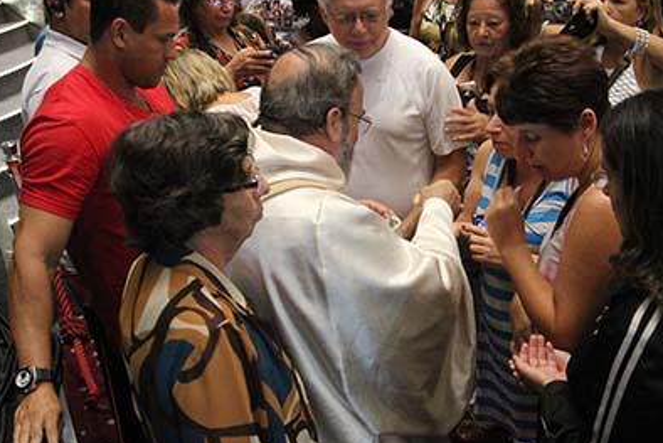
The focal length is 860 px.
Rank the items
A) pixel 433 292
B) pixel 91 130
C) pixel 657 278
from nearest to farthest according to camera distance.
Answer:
pixel 657 278 < pixel 433 292 < pixel 91 130

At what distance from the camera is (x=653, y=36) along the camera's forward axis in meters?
3.02

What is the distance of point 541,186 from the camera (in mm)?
2185

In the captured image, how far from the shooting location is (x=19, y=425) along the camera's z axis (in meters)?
1.75

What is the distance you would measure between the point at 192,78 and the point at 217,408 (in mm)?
1648

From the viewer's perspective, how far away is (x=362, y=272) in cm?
155

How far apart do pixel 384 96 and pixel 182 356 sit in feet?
4.79

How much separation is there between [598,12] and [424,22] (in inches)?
55.4

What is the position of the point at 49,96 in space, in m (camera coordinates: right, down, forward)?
(-0.66, -0.29, 2.10)

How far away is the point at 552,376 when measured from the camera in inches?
63.8

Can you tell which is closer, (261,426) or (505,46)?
(261,426)

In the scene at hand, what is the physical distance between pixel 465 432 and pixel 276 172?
70.1 inches

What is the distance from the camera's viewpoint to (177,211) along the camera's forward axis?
1.45 metres

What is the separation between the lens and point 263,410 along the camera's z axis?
1.45m

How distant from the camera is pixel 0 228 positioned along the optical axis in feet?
12.1

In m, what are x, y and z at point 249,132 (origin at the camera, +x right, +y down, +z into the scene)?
(-0.15, -0.17, 1.63)

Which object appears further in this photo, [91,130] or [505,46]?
[505,46]

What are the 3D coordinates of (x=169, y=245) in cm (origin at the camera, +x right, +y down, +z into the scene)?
(-27, 4, 148)

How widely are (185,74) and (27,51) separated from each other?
13.4 ft

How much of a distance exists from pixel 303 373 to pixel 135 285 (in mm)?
347

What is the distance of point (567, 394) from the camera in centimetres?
154

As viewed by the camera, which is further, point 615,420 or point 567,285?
point 567,285

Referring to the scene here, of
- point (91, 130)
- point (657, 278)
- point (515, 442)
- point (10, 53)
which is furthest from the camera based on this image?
point (10, 53)
